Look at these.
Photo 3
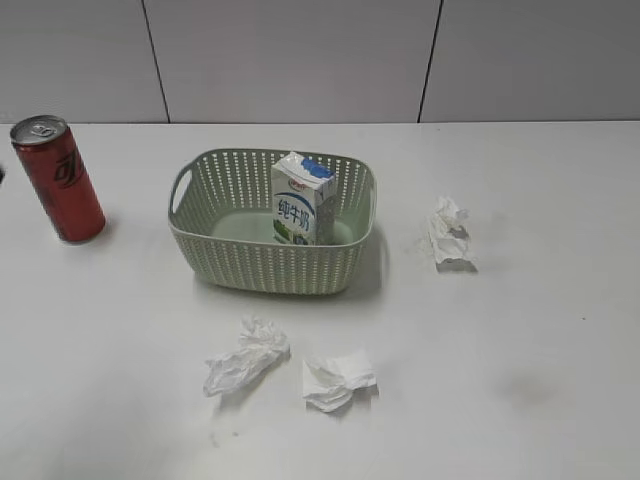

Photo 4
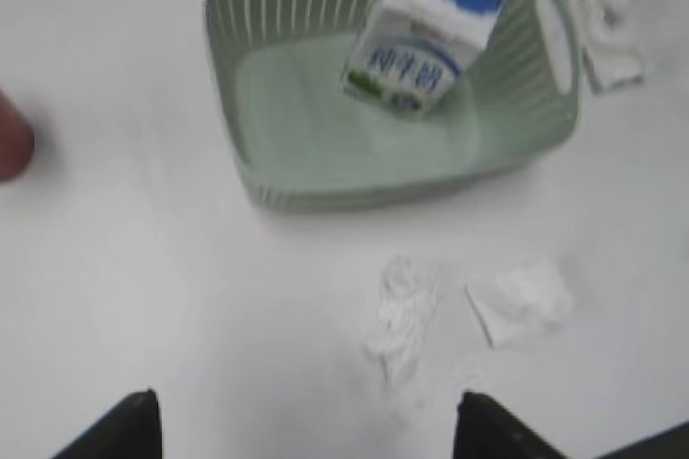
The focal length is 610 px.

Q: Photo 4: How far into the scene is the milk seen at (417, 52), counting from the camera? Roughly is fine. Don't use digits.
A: Thirty-six centimetres.
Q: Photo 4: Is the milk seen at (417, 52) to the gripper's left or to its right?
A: Right.
